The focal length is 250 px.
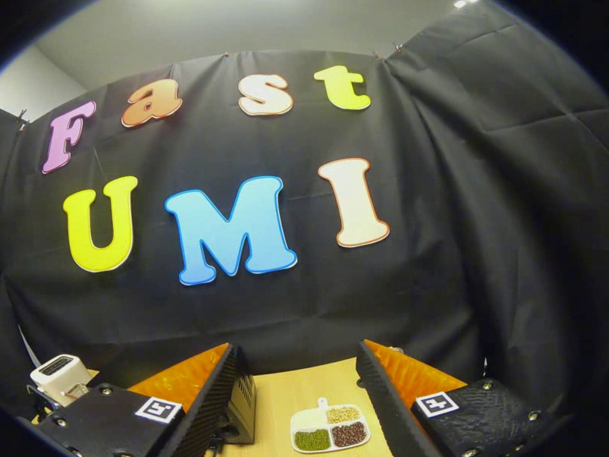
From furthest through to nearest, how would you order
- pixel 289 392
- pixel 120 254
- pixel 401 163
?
pixel 401 163
pixel 120 254
pixel 289 392

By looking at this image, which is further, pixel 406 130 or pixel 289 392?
pixel 406 130

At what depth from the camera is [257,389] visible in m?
0.50

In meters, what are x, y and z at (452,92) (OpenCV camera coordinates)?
(0.541, -0.569, 0.630)

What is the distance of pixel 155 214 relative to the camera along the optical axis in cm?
62.4

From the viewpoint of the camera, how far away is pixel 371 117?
0.81 metres

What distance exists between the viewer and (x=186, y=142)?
2.181ft

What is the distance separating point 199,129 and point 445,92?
2.896 ft

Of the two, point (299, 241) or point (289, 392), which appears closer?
point (289, 392)

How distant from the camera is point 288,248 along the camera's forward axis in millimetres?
684

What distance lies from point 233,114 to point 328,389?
955 millimetres

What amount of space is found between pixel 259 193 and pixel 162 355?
0.64m

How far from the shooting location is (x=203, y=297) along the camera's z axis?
623mm

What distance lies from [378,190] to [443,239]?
0.28m

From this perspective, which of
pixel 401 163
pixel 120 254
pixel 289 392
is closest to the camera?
pixel 289 392

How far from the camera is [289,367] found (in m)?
0.60

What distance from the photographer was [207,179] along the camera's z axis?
668mm

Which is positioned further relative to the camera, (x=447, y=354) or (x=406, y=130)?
(x=406, y=130)

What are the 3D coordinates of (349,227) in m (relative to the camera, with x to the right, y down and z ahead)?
(0.131, -0.005, 0.710)

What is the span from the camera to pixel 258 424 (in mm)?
361

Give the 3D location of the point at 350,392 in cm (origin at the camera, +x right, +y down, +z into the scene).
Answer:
(11.5, 43.3, 44.6)

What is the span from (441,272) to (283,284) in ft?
1.67

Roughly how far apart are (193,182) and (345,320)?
63.9 cm
